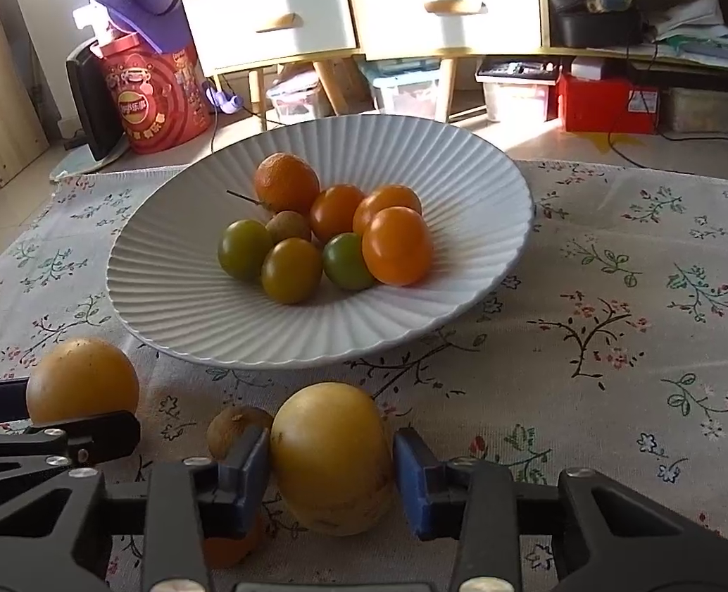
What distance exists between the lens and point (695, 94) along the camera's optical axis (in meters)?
0.942

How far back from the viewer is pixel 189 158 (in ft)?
4.038

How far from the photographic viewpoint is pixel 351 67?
115.3 cm

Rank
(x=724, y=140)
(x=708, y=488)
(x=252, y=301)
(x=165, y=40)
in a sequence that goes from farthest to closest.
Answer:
(x=165, y=40)
(x=724, y=140)
(x=252, y=301)
(x=708, y=488)

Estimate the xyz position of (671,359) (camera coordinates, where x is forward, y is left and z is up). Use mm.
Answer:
(194, -131, -25)

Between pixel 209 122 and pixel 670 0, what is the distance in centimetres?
121.0

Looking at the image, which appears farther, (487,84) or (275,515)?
(487,84)

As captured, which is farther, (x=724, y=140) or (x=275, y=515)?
(x=724, y=140)

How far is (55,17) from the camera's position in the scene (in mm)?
1317

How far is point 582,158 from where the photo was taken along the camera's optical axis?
0.971m

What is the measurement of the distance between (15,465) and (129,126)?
1.372m

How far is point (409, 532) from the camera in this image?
0.158 m

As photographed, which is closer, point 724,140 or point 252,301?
point 252,301

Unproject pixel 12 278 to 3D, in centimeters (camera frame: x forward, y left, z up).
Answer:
(31.7, 25.2, 1.6)

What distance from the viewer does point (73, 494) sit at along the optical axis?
0.074 metres

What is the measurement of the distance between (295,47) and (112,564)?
1.105m

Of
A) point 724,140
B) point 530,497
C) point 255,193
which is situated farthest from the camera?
point 724,140

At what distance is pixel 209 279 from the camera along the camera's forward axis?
0.256 meters

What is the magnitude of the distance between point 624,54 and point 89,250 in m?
1.048

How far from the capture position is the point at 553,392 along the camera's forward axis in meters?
0.190

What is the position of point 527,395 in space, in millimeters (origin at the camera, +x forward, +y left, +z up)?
(191, -63, -37)

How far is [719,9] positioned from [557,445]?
119.0 centimetres

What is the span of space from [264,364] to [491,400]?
0.085m
